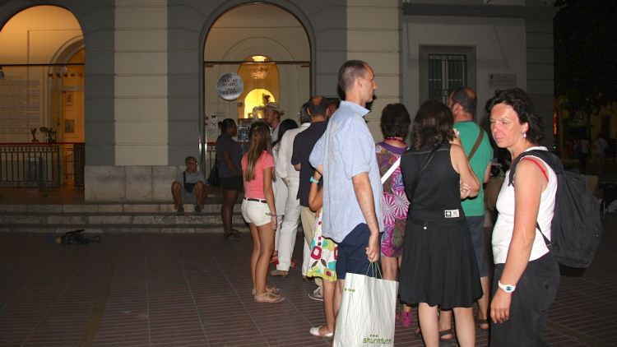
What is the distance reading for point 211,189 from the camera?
16.3 meters

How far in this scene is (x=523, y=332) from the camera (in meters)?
3.32

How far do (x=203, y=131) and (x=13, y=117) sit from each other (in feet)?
26.5

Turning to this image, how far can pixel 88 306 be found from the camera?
6.85 m

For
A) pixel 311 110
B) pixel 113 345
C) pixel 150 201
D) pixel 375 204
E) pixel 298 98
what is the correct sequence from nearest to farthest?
pixel 375 204, pixel 113 345, pixel 311 110, pixel 150 201, pixel 298 98

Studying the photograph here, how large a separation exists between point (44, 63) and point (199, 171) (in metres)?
8.34

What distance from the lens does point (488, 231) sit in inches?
451

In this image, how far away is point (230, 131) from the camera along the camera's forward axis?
10.9 m

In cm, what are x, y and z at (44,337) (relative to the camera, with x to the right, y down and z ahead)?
(-240, 149, 580)

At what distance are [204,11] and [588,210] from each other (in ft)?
40.4

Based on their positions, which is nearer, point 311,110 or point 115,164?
point 311,110

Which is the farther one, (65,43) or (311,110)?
(65,43)

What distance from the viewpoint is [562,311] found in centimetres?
645

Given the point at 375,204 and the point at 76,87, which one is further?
the point at 76,87

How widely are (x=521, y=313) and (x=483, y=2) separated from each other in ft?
41.7

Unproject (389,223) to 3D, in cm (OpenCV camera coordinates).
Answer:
(73, 45, 575)

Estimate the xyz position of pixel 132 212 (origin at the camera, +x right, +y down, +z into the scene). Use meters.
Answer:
(-3.60, 0.80, 13.11)

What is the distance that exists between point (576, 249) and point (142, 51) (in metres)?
12.5

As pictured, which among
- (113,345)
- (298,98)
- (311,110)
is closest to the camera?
(113,345)

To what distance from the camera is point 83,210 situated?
43.4 feet

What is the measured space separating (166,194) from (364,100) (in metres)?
10.1

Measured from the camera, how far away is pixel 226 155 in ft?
35.6

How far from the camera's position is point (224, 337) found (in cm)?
577
